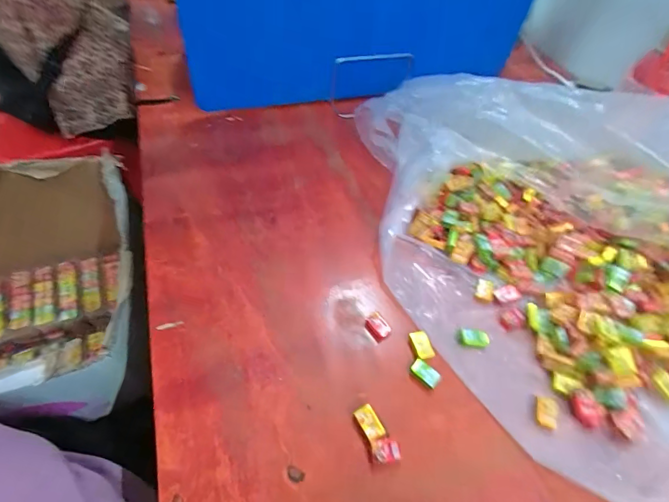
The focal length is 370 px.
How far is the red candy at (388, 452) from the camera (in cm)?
30.3
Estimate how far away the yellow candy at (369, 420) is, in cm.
31.5
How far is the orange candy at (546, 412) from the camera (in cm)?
33.6
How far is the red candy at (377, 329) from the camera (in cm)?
37.6
